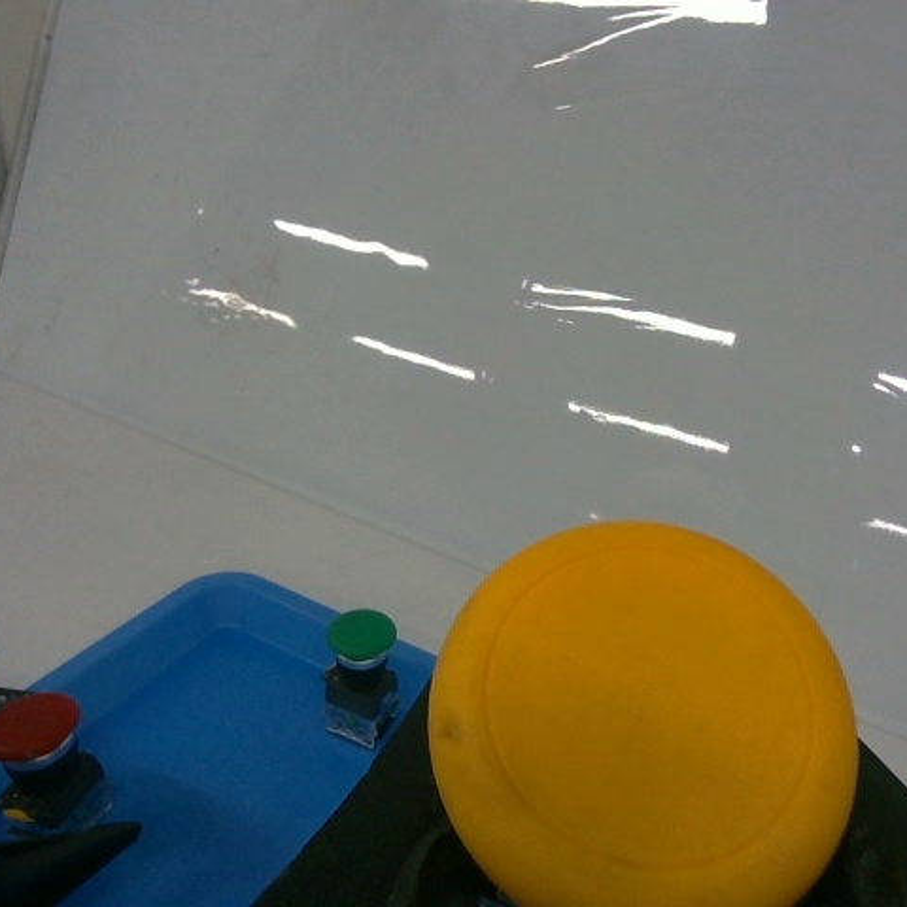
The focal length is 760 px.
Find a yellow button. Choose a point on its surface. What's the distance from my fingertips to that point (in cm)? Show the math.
Where the fingertips would meet: at (602, 634), depth ≈ 10.1 cm
Yellow button: at (645, 709), depth ≈ 6.3 cm
Forward = object depth - fingertip depth = 6.3 - 10.1 = -3.8 cm
Right of the fingertips ≈ 0.0 cm
Down from the fingertips ≈ -0.2 cm
Distance = √(forward² + right² + down²) = √((-3.8)² + 0.0² + (-0.2)²) = 3.8 cm
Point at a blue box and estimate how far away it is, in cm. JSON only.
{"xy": [203, 662], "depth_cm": 48.1}
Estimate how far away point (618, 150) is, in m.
0.59
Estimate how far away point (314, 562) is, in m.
0.59
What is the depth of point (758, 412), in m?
0.55
